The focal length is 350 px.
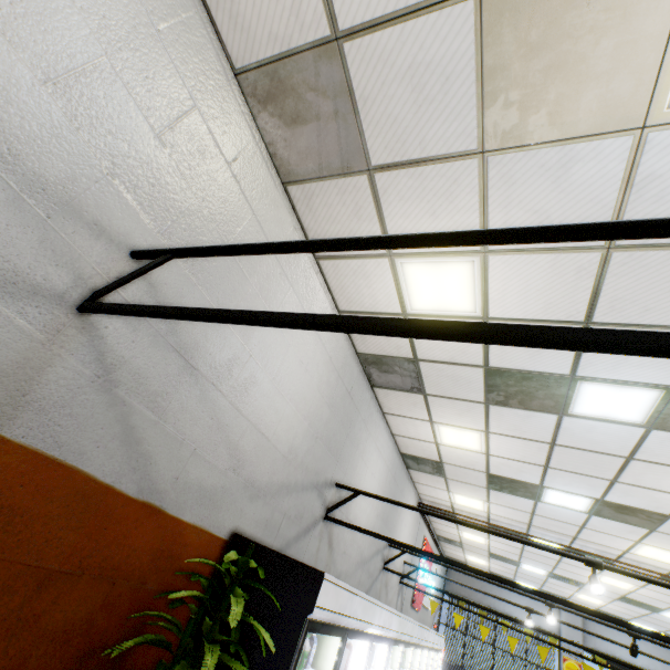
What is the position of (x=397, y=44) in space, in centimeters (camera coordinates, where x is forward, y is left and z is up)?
(226, -39, 184)

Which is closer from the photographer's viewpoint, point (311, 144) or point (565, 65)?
point (565, 65)

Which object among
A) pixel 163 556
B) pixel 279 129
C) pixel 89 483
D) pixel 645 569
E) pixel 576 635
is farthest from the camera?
pixel 576 635

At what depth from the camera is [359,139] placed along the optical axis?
2.80m

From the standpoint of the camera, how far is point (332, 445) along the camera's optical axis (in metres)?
4.76

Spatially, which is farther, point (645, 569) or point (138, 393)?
point (645, 569)

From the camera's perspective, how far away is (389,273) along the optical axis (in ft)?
12.4

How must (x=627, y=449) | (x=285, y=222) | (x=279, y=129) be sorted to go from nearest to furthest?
(x=279, y=129) < (x=285, y=222) < (x=627, y=449)

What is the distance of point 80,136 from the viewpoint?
72.4 inches

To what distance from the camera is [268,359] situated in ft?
11.1

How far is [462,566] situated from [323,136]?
14.9 feet

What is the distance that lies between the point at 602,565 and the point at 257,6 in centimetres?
561

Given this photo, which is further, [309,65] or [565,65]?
[309,65]

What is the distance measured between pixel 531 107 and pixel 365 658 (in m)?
5.22

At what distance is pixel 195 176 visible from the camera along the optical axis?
249 centimetres

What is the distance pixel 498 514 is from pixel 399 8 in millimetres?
9726

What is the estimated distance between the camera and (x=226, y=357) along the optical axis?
289 cm

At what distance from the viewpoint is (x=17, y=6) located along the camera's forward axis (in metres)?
1.58

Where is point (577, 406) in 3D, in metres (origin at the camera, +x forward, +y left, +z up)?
(4.39, -2.98, -0.88)

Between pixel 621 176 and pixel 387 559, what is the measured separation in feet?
25.7

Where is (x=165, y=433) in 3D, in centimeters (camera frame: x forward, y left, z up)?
(242, 118, -68)

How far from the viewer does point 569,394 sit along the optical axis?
4269 mm

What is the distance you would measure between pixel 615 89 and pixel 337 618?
422 centimetres
